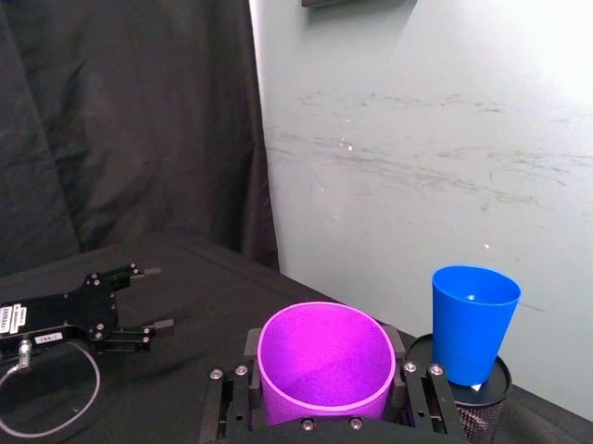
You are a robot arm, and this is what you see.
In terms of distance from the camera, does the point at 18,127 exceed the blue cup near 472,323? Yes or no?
Yes.
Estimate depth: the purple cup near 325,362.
16.6 centimetres.
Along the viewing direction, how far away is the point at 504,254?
63.5 centimetres.
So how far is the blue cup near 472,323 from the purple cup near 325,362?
14.8 centimetres.
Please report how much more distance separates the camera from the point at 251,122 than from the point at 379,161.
18.5 centimetres.
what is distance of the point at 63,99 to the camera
66.7 centimetres.
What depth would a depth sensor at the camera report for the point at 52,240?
70.2 centimetres.
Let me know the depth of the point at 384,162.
76.3 centimetres.
